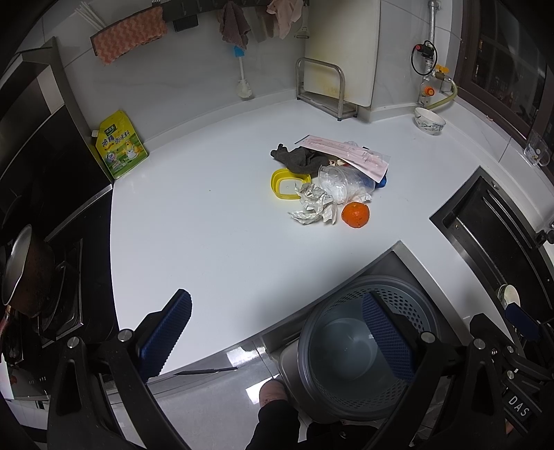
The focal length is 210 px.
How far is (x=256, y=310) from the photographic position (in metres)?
0.27

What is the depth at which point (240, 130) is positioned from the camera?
21.00 inches

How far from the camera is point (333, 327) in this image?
0.53 meters

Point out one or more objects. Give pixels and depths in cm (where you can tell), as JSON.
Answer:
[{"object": "pot", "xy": [24, 277]}, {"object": "bowl", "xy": [429, 121], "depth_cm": 46.4}, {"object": "pink packet", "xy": [346, 154], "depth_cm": 35.5}, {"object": "grey perforated bin", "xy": [360, 346], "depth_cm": 50.1}, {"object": "dark rag", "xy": [298, 159], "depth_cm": 36.8}, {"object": "cutting board", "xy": [329, 87], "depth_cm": 49.9}]

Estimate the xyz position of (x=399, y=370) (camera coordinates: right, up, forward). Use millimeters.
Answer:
(51, -57, 63)

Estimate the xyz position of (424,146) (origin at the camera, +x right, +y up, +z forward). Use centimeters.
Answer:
(42.9, 25.2, 47.3)

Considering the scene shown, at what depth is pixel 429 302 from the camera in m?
0.30

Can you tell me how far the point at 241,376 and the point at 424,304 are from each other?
896mm

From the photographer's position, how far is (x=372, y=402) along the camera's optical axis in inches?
10.54

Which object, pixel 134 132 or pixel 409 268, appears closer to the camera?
pixel 409 268

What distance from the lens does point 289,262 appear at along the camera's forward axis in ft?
1.01

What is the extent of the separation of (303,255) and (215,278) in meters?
0.14

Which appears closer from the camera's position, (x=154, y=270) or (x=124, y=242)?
(x=154, y=270)

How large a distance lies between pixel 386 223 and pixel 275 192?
0.664 feet

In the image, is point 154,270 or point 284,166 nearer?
point 154,270

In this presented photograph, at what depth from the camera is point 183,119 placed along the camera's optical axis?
52.5cm

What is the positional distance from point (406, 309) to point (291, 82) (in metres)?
0.75

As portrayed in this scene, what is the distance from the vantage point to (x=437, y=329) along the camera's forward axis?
0.27 meters
